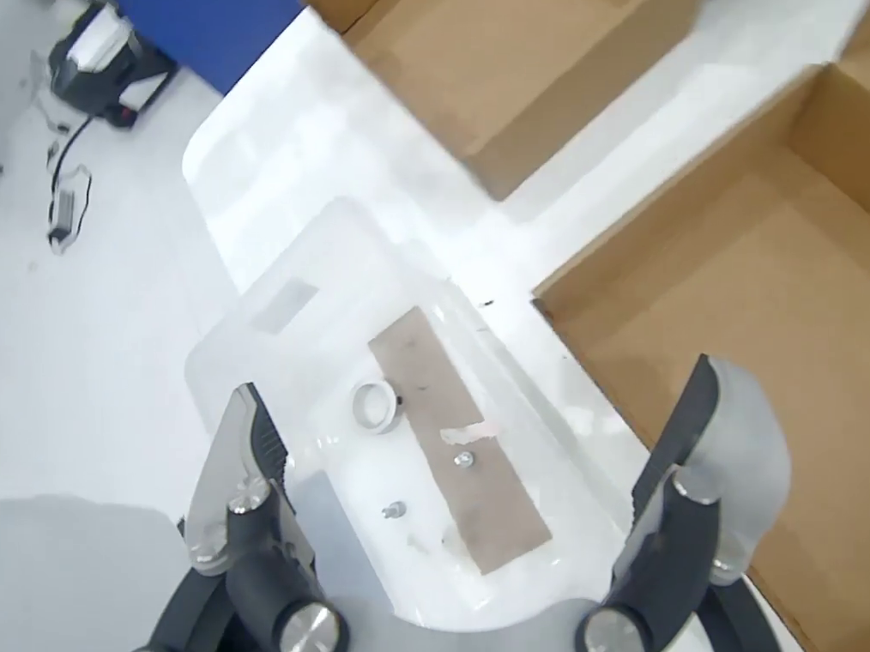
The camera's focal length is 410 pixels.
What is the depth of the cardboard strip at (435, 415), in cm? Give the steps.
Physical size: about 21.3 cm
Edges: (386, 329), (517, 557)
Size in the image = sqrt((517 - 386)^2 + (557 - 329)^2) = 263 px
Distance = focal length * physical size / size in the image = 410 * 21.3 / 263 = 33.2 cm
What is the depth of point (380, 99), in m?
0.418
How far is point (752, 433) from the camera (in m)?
0.083
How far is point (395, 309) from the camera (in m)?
0.367
